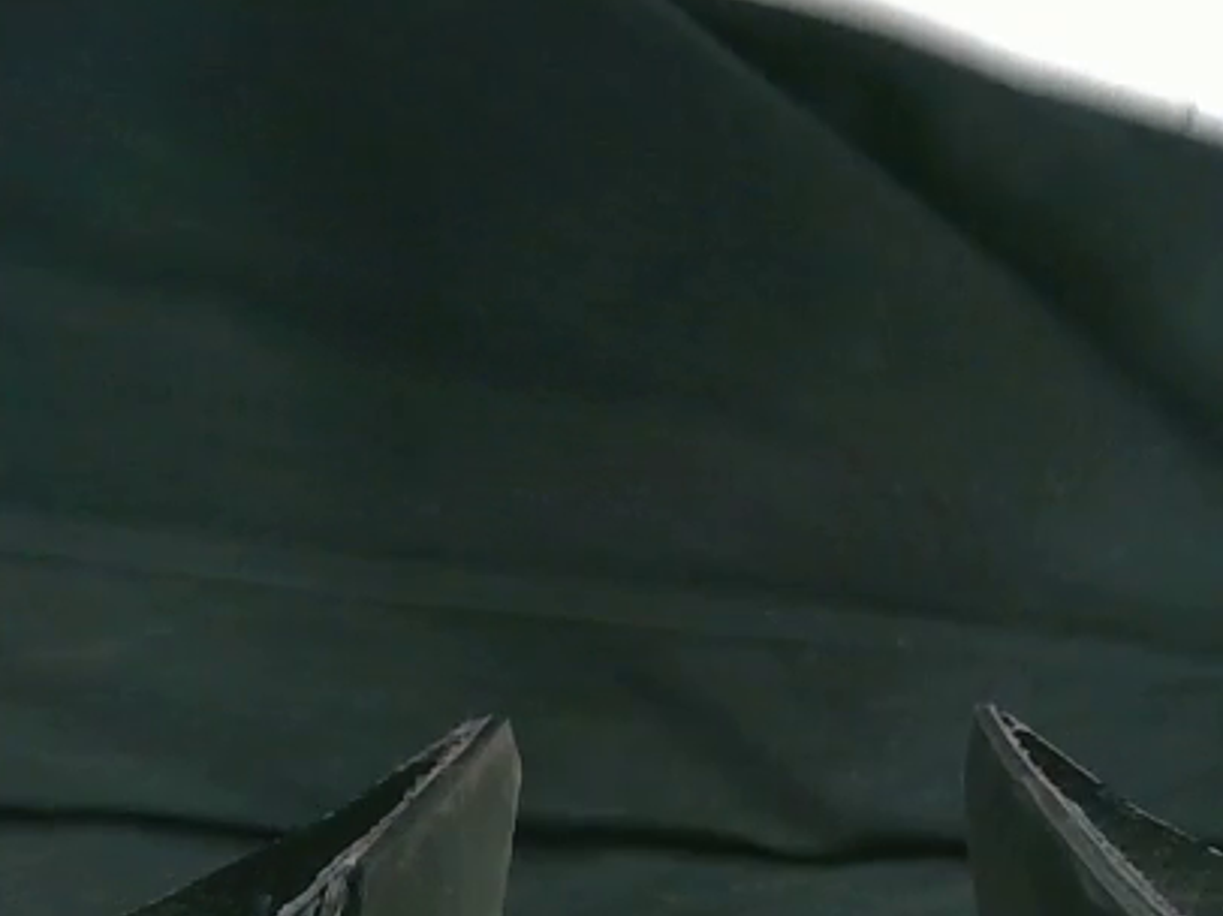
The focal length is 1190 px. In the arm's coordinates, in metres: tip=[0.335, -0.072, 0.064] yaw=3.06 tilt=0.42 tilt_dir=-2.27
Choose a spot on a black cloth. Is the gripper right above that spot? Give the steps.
Black cloth: pixel (344, 320)
Where the gripper would land: (662, 564)
Gap right in the picture ~ -0.041 m
Gap up in the picture ~ 0.045 m
Picture right, in the arm's axes = (cos(yaw), sin(yaw)) = (cos(3.06), sin(3.06)) = (-0.997, 0.082)
Picture up, in the arm's axes = (-sin(yaw), cos(yaw)) = (-0.082, -0.997)
Move = gap right * picture right + gap up * picture up = -0.041 * (-0.997, 0.082) + 0.045 * (-0.082, -0.997) = (0.037, -0.048) m
New position = tip + move = (0.335, -0.072) + (0.037, -0.048) = (0.372, -0.120) m
Length of the move = sqrt(0.037**2 + (-0.048)**2) = 0.061 m
Lined up (within 0.02 m)? 0.061 >= 0.02, so no
